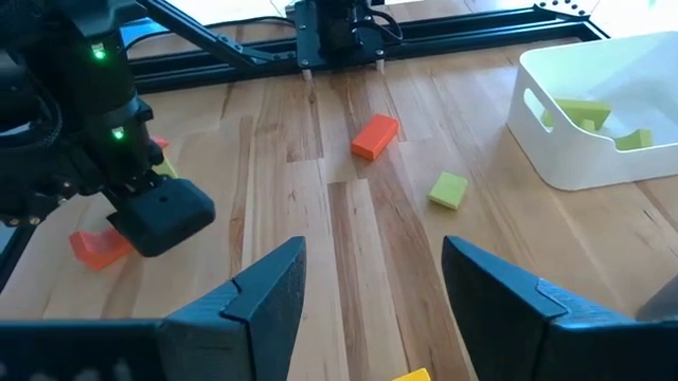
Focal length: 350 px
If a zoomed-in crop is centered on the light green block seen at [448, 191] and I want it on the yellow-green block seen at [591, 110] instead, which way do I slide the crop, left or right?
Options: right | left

right

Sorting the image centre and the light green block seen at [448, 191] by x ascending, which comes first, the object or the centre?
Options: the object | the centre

the centre

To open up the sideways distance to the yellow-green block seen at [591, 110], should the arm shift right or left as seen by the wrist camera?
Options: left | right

left

